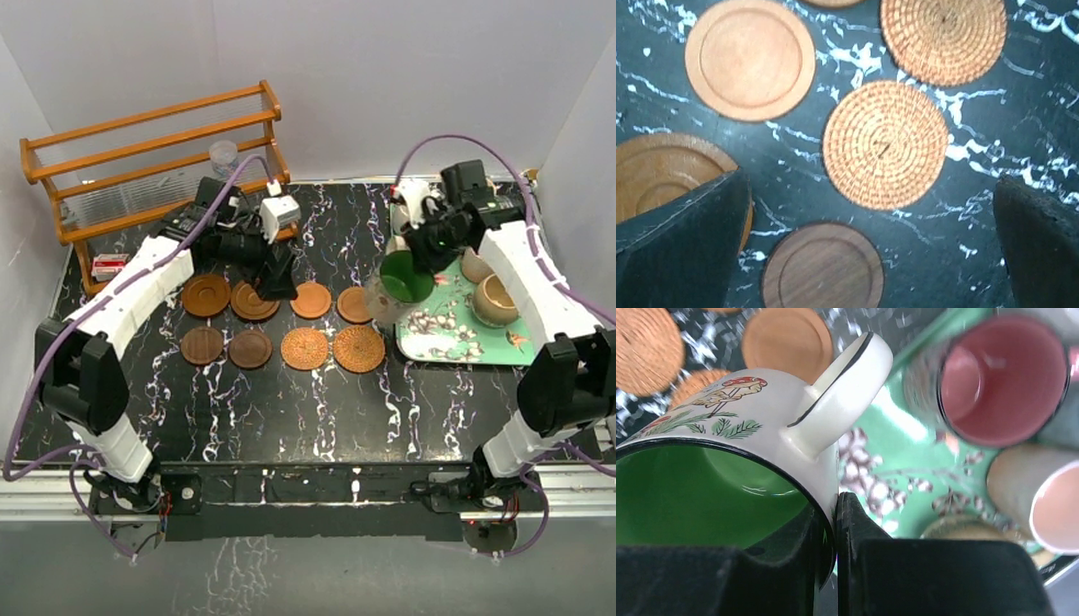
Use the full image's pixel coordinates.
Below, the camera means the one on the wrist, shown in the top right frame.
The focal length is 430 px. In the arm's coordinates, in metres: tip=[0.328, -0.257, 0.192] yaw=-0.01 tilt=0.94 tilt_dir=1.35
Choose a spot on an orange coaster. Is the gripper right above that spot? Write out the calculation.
Orange coaster: pixel (640, 175)
Going straight down, the gripper lands at: (807, 163)
Offset right in the picture ~ -0.111 m
Offset up in the picture ~ -0.007 m
Picture right, in the arm's axes = (cos(yaw), sin(yaw)) = (cos(-0.01), sin(-0.01)) = (1.000, -0.010)
Picture up, in the arm's axes = (-sin(yaw), cos(yaw)) = (0.010, 1.000)
Move = offset right * picture right + offset up * picture up = -0.111 * (1.000, -0.010) + (-0.007) * (0.010, 1.000) = (-0.111, -0.006) m
New position = tip + move = (0.328, -0.257) + (-0.111, -0.006) = (0.217, -0.263) m
Distance to move = sqrt((-0.111)**2 + (-0.006)**2) = 0.111 m
Lined up (within 0.02 m)? 0.111 >= 0.02, so no
